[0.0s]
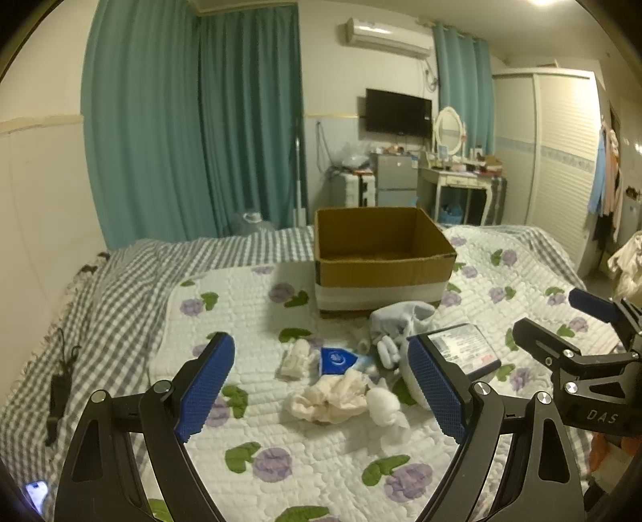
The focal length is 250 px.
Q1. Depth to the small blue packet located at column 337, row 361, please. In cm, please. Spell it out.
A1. Twenty-nine centimetres.

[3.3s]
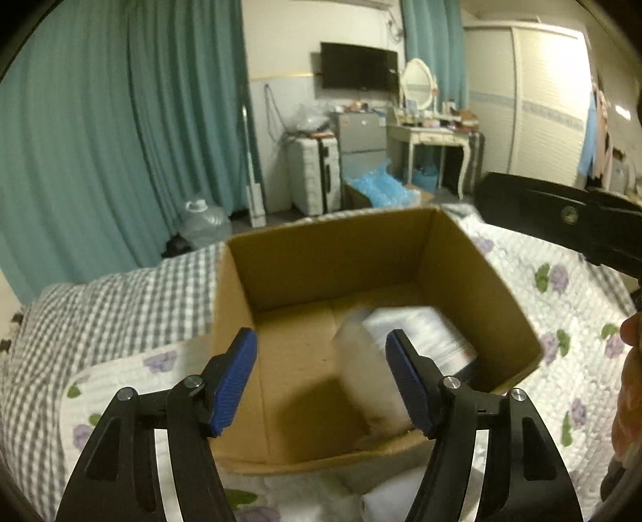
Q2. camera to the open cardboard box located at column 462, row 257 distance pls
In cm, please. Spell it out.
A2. Twenty-one centimetres.

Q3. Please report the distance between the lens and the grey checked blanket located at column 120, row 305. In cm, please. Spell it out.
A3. Thirty centimetres.

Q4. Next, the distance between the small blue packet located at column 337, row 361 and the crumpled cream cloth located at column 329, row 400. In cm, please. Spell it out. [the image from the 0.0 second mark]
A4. Six centimetres.

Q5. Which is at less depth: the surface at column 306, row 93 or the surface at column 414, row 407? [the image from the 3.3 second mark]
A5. The surface at column 414, row 407.

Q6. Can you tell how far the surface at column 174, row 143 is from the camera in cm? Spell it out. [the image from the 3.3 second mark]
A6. One hundred fifty centimetres.

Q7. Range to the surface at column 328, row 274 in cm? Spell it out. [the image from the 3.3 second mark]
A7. Twenty-six centimetres.

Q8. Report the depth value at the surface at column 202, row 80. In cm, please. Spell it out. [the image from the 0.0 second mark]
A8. One hundred fifty-two centimetres.

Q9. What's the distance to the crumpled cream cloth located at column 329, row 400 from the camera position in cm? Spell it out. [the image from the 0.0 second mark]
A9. Twenty-three centimetres.

